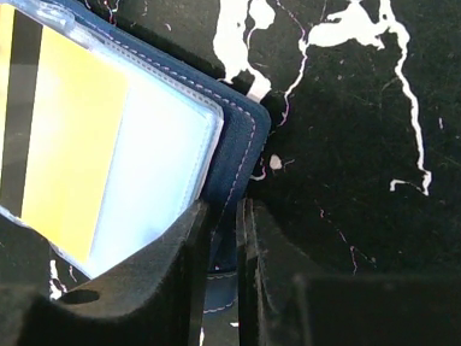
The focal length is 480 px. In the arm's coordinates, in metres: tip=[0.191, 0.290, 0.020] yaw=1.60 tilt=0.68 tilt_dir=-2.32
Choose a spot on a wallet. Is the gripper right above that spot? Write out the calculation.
Wallet: pixel (86, 134)
Where the gripper would land: (224, 206)
Gap right in the image ≈ -0.050 m
Gap up in the image ≈ 0.016 m
Image right, in the arm's axes = (cos(yaw), sin(yaw)) = (cos(1.60), sin(1.60)) = (-0.029, 1.000)
Image up, in the arm's axes = (-sin(yaw), cos(yaw)) = (-1.000, -0.029)
Move = gap right × image right + gap up × image up = -0.050 × (-0.029, 1.000) + 0.016 × (-1.000, -0.029) = (-0.015, -0.050) m
Target = tip + move = (0.191, 0.290) + (-0.015, -0.050) = (0.176, 0.240) m
Distance to move = √((-0.015)² + (-0.050)²) = 0.052 m
Lined up (within 0.02 m)? 0.052 ≥ 0.02, so no
